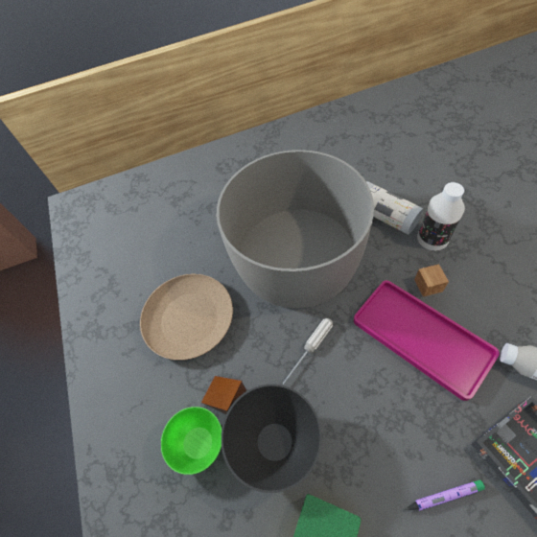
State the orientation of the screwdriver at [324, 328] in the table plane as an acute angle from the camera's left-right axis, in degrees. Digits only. 52
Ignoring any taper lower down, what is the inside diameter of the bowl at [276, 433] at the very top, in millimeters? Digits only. 133
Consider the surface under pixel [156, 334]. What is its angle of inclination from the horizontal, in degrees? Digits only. 24
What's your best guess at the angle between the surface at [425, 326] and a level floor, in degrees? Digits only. 0
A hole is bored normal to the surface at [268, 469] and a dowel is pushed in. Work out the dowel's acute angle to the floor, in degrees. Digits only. 42
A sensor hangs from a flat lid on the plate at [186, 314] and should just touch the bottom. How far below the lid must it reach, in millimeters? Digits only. 20
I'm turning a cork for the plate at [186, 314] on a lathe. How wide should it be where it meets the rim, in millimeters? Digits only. 165
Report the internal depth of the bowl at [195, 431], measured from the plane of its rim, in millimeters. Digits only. 36
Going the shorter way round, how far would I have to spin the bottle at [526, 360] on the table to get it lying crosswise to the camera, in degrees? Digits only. 25
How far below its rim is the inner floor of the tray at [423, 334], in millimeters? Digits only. 11
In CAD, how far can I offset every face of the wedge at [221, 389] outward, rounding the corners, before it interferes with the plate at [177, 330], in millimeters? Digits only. 41
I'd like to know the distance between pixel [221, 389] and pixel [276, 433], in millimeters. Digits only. 107
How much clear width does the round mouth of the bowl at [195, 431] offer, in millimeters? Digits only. 89
